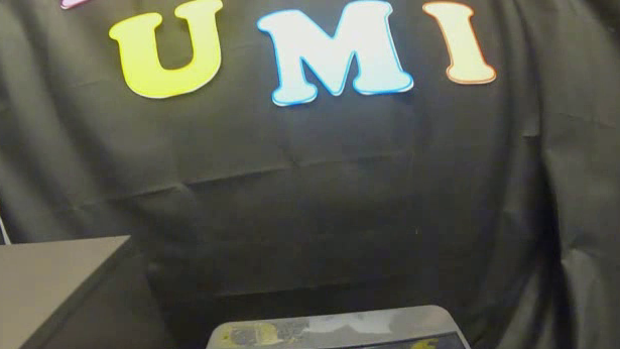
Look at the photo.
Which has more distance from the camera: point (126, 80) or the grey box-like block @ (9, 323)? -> point (126, 80)
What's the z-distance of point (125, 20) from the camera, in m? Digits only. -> 0.760
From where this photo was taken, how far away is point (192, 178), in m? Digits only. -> 0.844
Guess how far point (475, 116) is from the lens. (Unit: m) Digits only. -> 0.819
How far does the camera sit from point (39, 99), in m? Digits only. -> 0.698
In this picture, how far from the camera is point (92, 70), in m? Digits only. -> 0.753
